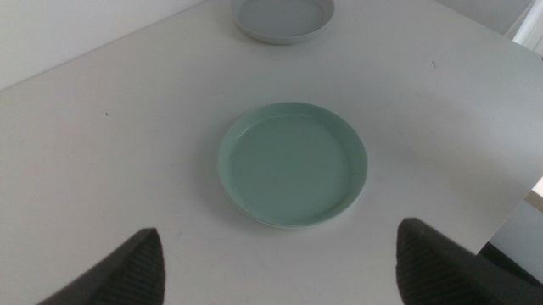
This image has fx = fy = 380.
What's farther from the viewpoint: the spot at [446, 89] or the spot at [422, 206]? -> The spot at [446, 89].
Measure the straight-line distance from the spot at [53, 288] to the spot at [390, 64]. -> About 55.8 cm.
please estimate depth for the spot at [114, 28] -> About 63.6 cm.
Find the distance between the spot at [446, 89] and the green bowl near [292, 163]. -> About 28.4 cm.
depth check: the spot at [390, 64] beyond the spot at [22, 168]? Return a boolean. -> True
